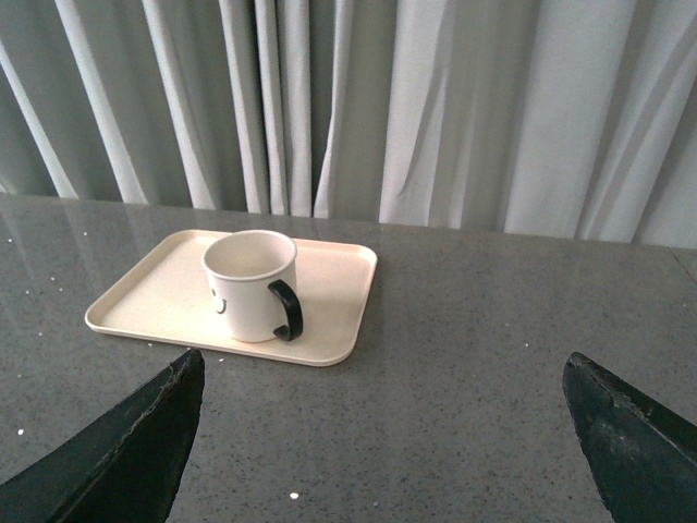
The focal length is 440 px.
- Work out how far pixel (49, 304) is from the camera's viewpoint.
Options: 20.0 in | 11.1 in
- 20.0 in
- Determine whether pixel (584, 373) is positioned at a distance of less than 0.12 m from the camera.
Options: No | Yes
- Yes
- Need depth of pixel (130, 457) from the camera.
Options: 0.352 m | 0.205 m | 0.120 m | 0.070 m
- 0.070 m
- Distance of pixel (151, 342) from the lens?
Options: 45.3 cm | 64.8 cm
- 45.3 cm
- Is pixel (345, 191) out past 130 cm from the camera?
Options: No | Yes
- No
